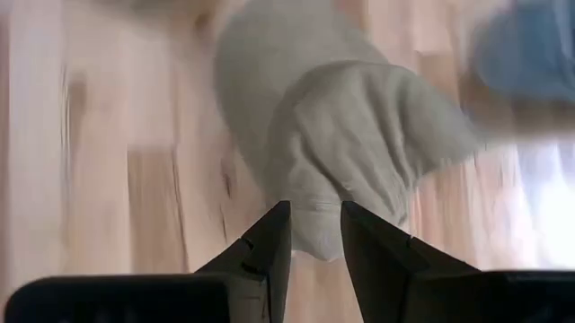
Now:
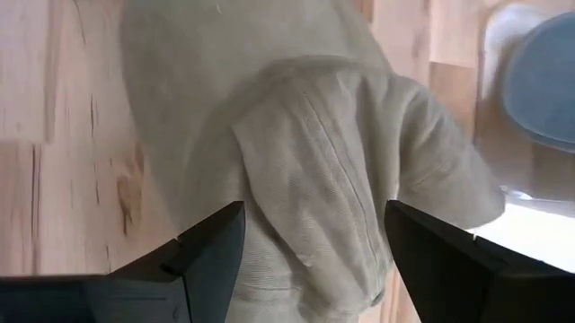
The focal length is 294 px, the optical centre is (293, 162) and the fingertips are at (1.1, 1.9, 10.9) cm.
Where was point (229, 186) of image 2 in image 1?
[294, 146]
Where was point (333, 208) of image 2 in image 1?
[360, 151]
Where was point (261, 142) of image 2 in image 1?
[311, 115]
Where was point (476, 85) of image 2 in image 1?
[455, 64]
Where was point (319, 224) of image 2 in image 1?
[352, 161]
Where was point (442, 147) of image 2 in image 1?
[426, 108]
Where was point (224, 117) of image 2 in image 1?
[286, 105]
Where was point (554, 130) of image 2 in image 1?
[522, 88]
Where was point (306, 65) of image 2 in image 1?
[330, 68]
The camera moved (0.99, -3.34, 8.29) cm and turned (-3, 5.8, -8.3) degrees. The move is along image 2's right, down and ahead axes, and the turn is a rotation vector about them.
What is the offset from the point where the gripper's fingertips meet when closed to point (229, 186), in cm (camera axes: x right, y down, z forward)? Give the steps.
Match in image 1: (294, 146)
Lens distortion: small
Corrected for the turn = (294, 146) rotated by (3, -5.8, 8.3) degrees = (268, 129)
Shift in y = 129 - 186 = -57 px
Pixels from centre = 129 - 162 = -33 px
Depth = (focal length * move down - pixels from centre * move ahead) / shift = (294 * (-3.34) - (-33) * 8.29) / (-57) = (-981.96 - (-273.57)) / (-57) = -708.39 / (-57) = 12.4 cm
Right of the camera = (x - centre x) * depth / focal length = (229 - 293) * 12.4 / 294 = -2.7 cm
Down from the camera = (y - centre y) * depth / focal length = (186 - 162) * 12.4 / 294 = 1.0 cm
From the fingertips = (right, down, depth) - fingertips = (-2.7, 1.0, 12.4) - (1.1, 1.9, 10.9) = (-3.8, -0.9, 1.5) cm
Between the fingers? no
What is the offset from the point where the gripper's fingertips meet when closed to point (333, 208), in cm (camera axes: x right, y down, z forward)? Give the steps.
Match in image 1: (360, 151)
Lens distortion: small
Corrected for the turn = (360, 151) rotated by (3, -5.8, 8.3) degrees = (331, 143)
Shift in y = 143 - 208 = -65 px
Pixels from centre = 143 - 162 = -19 px
Depth = (focal length * move down - pixels from centre * move ahead) / shift = (294 * (-3.34) - (-19) * 8.29) / (-65) = (-981.96 - (-157.51)) / (-65) = -824.45 / (-65) = 12.7 cm
Right of the camera = (x - centre x) * depth / focal length = (333 - 293) * 12.7 / 294 = 1.7 cm
Down from the camera = (y - centre y) * depth / focal length = (208 - 162) * 12.7 / 294 = 2.0 cm
From the fingertips = (right, down, depth) - fingertips = (1.7, 2.0, 12.7) - (1.1, 1.9, 10.9) = (0.6, 0.1, 1.8) cm
Between the fingers? no
